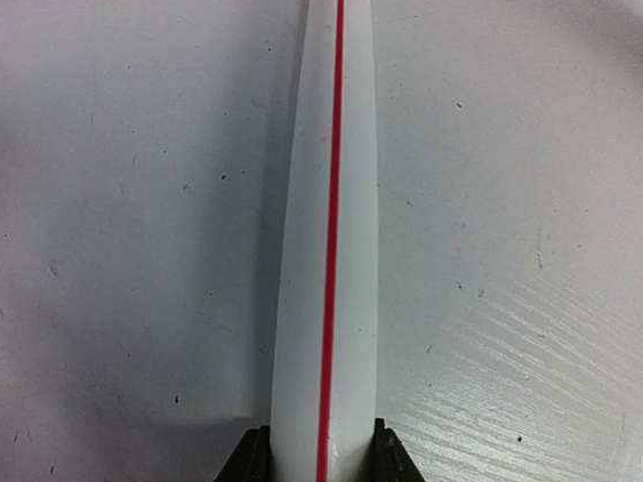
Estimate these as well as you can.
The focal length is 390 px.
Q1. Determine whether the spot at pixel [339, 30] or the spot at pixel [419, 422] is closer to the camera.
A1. spot at pixel [419, 422]

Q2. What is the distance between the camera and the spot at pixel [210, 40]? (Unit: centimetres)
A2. 15.0

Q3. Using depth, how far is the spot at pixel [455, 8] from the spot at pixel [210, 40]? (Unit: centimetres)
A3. 11.9

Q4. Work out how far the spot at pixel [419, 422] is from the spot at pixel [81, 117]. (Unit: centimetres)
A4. 16.7

